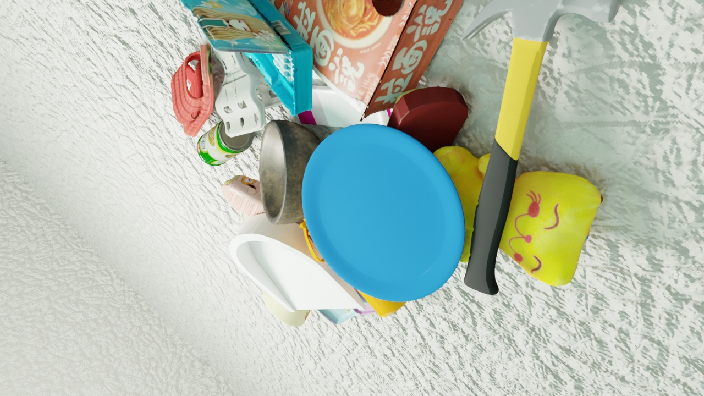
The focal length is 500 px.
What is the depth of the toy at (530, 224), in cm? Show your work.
Opposite edges: (433, 154), (601, 196)
Actual span parallel to the image plane ≈ 20.1 cm
Span in the image = √((601 - 433)² + (196 - 154)²) = 173 px
Distance from the camera = focal length · actual span / span in the image = 500 · 20.1 / 173 = 58.1 cm
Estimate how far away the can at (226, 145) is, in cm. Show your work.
Opposite edges: (209, 165), (251, 133)
Actual span parallel to the image plane ≈ 9.8 cm
Span in the image = √((251 - 209)² + (165 - 133)²) = 53 px
Distance from the camera = focal length · actual span / span in the image = 500 · 9.8 / 53 = 92.5 cm
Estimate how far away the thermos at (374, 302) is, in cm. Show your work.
Opposite edges: (299, 225), (400, 308)
Actual span parallel to the image plane ≈ 22.4 cm
Span in the image = √((400 - 299)² + (308 - 225)²) = 131 px
Distance from the camera = focal length · actual span / span in the image = 500 · 22.4 / 131 = 85.5 cm
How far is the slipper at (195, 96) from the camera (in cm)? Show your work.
Opposite edges: (188, 54), (196, 135)
Actual span parallel to the image plane ≈ 14.2 cm
Span in the image = √((196 - 188)² + (135 - 54)²) = 81 px
Distance from the camera = focal length · actual span / span in the image = 500 · 14.2 / 81 = 87.7 cm
